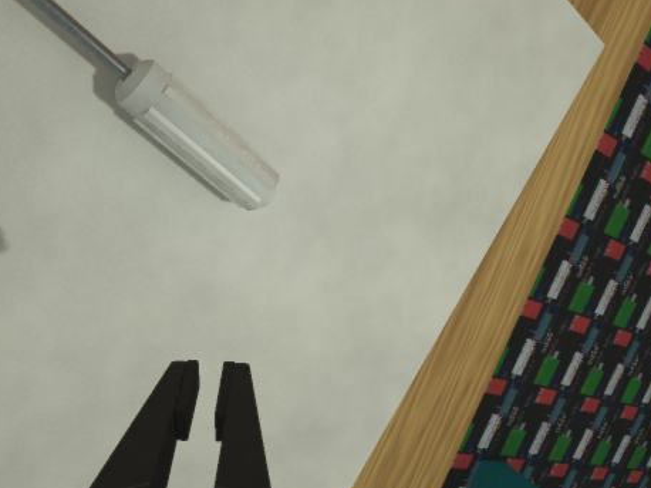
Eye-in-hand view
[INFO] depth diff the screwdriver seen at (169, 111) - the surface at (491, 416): -63.6 inches
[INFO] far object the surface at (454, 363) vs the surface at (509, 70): the surface at (454, 363)
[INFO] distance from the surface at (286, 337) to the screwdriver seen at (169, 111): 4.5 inches
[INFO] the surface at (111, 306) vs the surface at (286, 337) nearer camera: the surface at (111, 306)
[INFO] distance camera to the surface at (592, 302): 73.4 inches
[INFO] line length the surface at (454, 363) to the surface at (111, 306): 7.2 inches
